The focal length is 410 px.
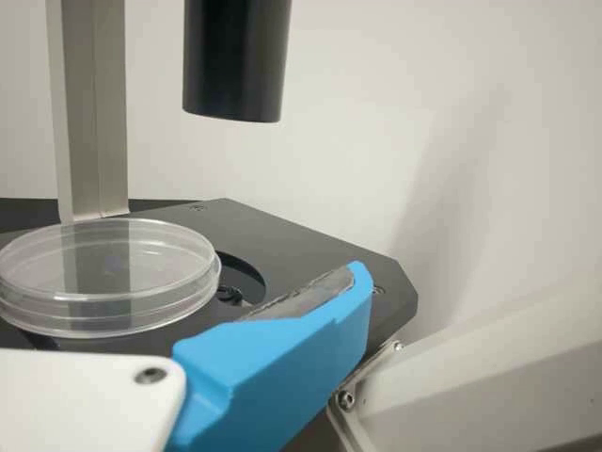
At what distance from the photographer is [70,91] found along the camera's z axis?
24.6 cm

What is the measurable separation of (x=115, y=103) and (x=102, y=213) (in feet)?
0.240

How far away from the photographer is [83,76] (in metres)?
0.248

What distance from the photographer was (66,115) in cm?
25.0

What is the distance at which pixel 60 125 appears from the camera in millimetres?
256

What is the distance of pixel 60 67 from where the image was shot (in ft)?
0.795

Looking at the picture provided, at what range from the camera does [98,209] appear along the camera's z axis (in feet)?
0.913

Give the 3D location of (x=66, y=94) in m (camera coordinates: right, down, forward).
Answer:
(-0.140, -0.077, 0.246)

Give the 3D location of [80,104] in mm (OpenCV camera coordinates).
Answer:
(-134, -73, 252)

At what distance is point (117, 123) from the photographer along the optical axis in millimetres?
269

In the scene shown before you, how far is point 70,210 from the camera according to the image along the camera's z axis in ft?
0.877

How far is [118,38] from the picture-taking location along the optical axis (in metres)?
0.253

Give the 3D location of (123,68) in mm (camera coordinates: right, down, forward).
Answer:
(-110, -97, 256)
